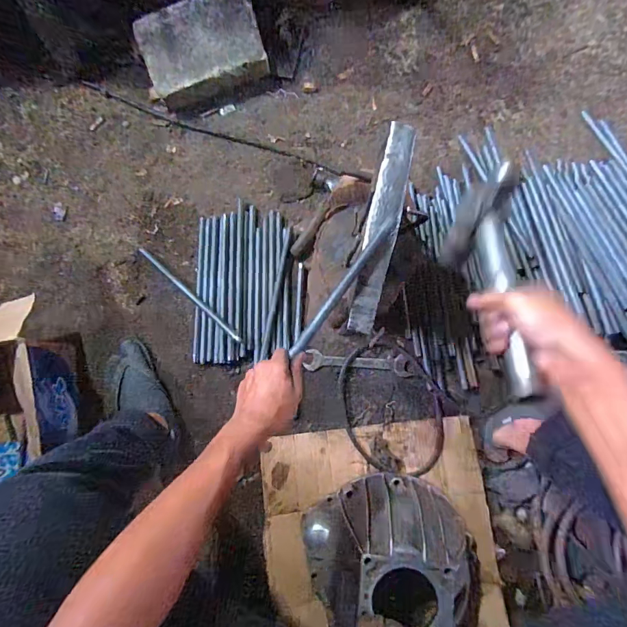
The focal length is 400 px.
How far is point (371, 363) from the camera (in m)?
0.855
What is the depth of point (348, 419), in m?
0.820
